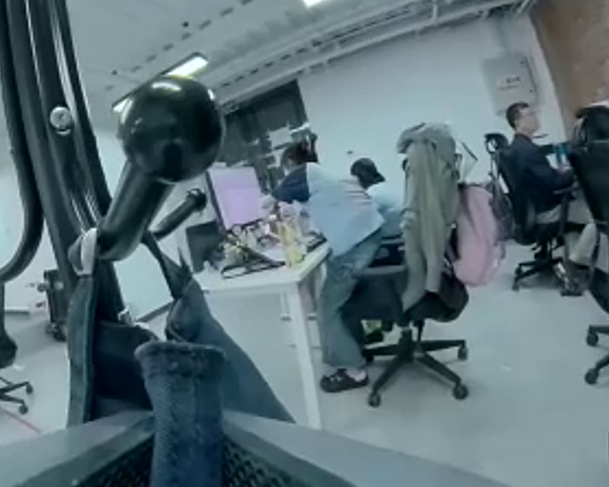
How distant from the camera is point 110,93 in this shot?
336.7 cm

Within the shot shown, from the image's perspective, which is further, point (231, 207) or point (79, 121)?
point (231, 207)

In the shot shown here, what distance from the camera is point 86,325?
0.149m

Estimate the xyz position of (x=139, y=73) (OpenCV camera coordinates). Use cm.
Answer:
(-172.8, -195.6, 314.6)

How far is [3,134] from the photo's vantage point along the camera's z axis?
9.224 feet

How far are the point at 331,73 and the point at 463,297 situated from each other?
363.6cm

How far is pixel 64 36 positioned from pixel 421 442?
1.600 meters

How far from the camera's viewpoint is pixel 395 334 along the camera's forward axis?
7.298ft

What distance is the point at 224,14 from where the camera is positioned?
9.054 ft

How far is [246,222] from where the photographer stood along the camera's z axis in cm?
183.1

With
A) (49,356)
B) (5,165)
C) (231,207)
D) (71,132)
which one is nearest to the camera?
(71,132)

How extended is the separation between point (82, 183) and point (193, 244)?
4.962 feet

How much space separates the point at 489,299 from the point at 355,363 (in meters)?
1.373

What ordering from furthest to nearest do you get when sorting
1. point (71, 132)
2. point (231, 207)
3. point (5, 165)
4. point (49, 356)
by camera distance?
point (5, 165)
point (49, 356)
point (231, 207)
point (71, 132)

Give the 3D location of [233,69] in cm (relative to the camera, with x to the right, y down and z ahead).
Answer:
(-74.5, -209.5, 366.5)

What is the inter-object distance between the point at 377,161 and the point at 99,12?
348.5cm

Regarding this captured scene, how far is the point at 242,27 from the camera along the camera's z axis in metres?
2.778

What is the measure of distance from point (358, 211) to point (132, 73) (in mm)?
3125

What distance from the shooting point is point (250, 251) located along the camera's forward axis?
1.365 meters

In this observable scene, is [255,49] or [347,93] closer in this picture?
[255,49]

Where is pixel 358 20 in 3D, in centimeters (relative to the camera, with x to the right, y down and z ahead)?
(69.5, -233.1, 330.3)

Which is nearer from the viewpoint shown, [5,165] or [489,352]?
[489,352]

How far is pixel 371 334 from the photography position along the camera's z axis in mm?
2115
